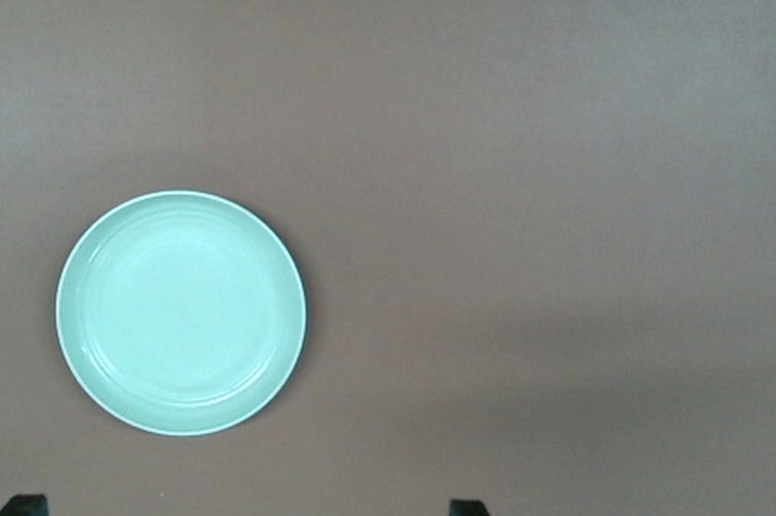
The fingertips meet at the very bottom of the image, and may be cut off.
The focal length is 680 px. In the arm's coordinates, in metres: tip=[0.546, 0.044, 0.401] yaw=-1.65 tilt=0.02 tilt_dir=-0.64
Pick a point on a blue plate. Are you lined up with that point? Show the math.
Blue plate: pixel (179, 292)
Spot straight below the gripper: (275, 295)
Error right in the image: about -0.079 m
Error up in the image: about 0.004 m
Image right, in the arm's axes = (cos(yaw), sin(yaw)) = (cos(-1.65), sin(-1.65)) = (-0.079, -0.997)
Image up, in the arm's axes = (-sin(yaw), cos(yaw)) = (0.997, -0.079)
Move = error right * image right + error up * image up = -0.079 * (-0.079, -0.997) + 0.004 * (0.997, -0.079) = (0.010, 0.078) m
Goal = tip + move = (0.546, 0.044) + (0.010, 0.078) = (0.556, 0.122) m
Length of the move = sqrt(0.010^2 + 0.078^2) = 0.079 m
Lined up (within 0.02 m)? 0.079 >= 0.02, so no
